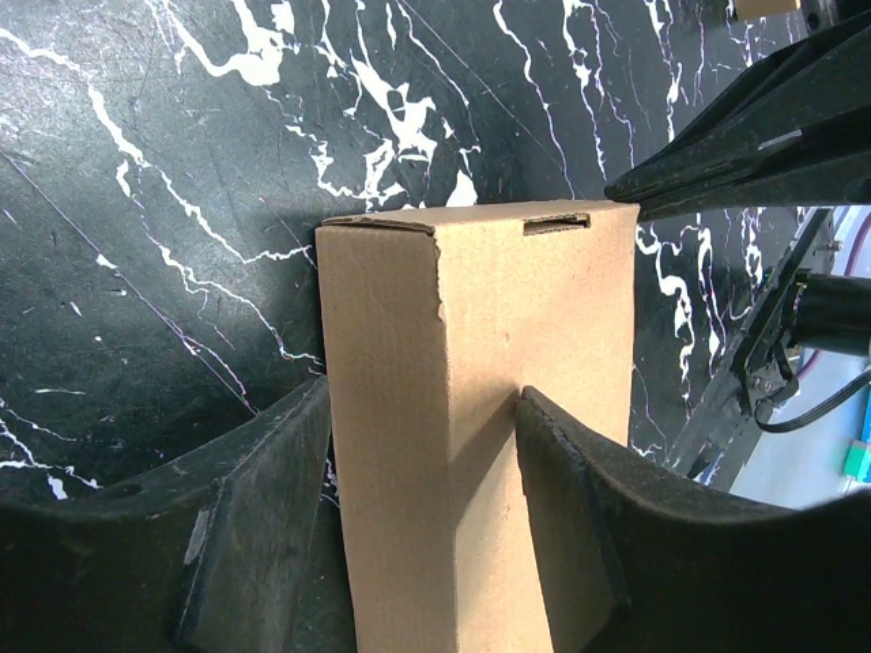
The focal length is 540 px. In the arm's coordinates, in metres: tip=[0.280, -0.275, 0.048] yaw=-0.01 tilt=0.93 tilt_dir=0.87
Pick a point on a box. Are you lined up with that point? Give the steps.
Box: at (477, 313)
Going straight down, the gripper lands at: (419, 397)
Offset right in the image ≈ 0.002 m
Offset up in the image ≈ 0.027 m
Image right, in the arm's axes = (cos(yaw), sin(yaw)) = (cos(-0.01), sin(-0.01)) = (1.000, -0.010)
Image up, in the arm's axes = (-sin(yaw), cos(yaw)) = (0.010, 1.000)
Move = offset right * image right + offset up * image up = 0.002 * (1.000, -0.010) + 0.027 * (0.010, 1.000) = (0.002, 0.027) m
New position = tip + move = (0.280, -0.275) + (0.002, 0.027) = (0.282, -0.248) m
Length of the move = sqrt(0.002^2 + 0.027^2) = 0.027 m
Lined up (within 0.02 m)? 0.027 >= 0.02, so no
